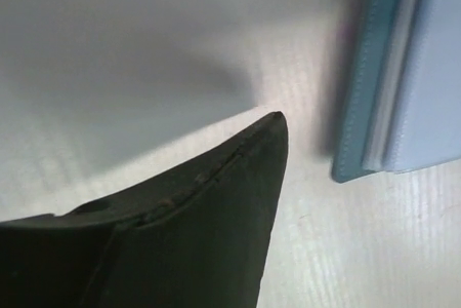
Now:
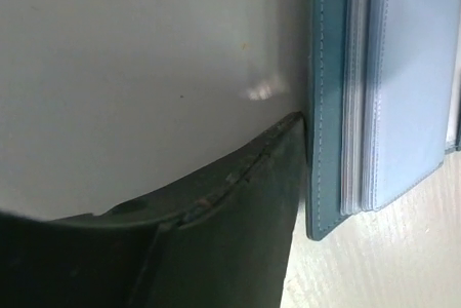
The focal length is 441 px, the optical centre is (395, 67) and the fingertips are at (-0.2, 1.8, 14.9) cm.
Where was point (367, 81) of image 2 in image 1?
[408, 53]
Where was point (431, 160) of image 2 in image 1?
[457, 147]
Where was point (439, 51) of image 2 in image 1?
out of view
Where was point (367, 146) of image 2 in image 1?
[398, 115]
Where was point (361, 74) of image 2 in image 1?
[399, 45]
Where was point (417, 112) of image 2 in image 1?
[446, 98]
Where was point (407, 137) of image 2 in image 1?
[432, 118]
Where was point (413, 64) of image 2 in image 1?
[451, 49]
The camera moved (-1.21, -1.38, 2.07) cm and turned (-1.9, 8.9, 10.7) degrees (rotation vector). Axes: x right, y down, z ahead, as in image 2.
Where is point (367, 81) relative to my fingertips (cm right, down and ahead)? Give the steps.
Match in image 1: (408, 53)
Lens distortion: small
With the camera's turn undone = (408, 53) rotated by (1.9, -8.9, -10.7) degrees = (335, 42)
Parallax in y = 42 - 81 = -39 px
Pixels from centre = 42 - 67 = -25 px
Depth = (focal length * move down - pixels from centre * move ahead) / parallax = (441 * (-1.38) - (-25) * 2.07) / (-39) = (-608.58 - (-51.75)) / (-39) = -556.83 / (-39) = 14.3 cm
Right of the camera = (x - centre x) * depth / focal length = (367 - 395) * 14.3 / 441 = -0.9 cm
Down from the camera = (y - centre y) * depth / focal length = (81 - 67) * 14.3 / 441 = 0.5 cm
From the fingertips = (right, down, depth) - fingertips = (-0.9, 0.5, 14.3) - (-0.2, 1.8, 14.9) = (-0.7, -1.3, -0.6) cm
Would closing now pinch that exact spot? maybe
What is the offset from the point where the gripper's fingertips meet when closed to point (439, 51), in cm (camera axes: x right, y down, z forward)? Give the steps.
Match in image 1: out of view, so can't triangulate
Depth by eye ~ 18.0 cm
Right of the camera = (x - centre x) * depth / focal length = (439 - 395) * 18.0 / 441 = 1.8 cm
Down from the camera = (y - centre y) * depth / focal length = (51 - 67) * 18.0 / 441 = -0.7 cm
From the fingertips = (right, down, depth) - fingertips = (1.8, -0.7, 18.0) - (-0.2, 1.8, 14.9) = (2.0, -2.5, 3.1) cm
Would closing now pinch that exact spot? no
